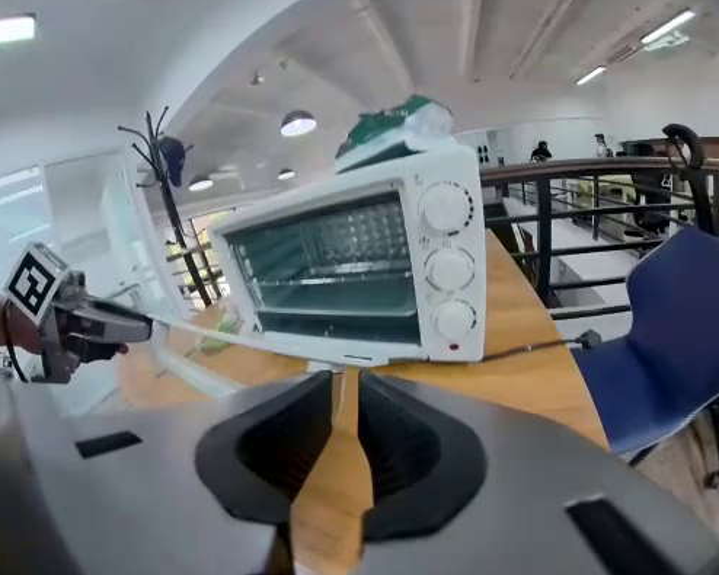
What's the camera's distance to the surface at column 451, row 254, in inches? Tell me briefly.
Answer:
The z-distance from the camera to the surface at column 451, row 254 is 8.4 in.
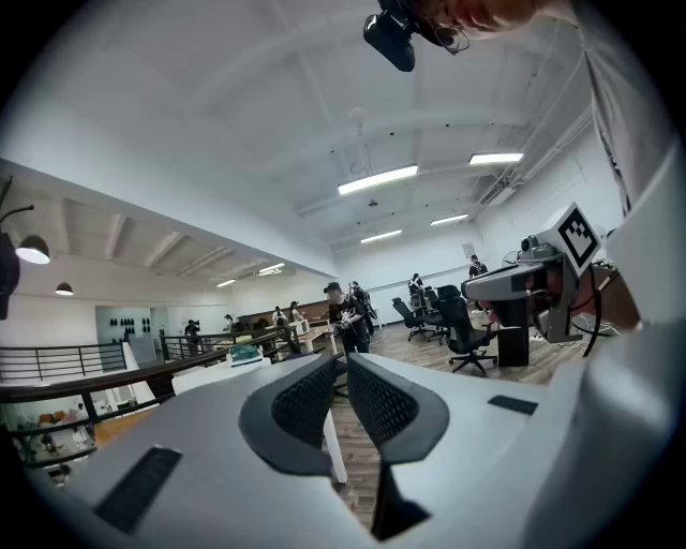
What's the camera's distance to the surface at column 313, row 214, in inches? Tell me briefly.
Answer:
The z-distance from the camera to the surface at column 313, row 214 is 150.1 in.
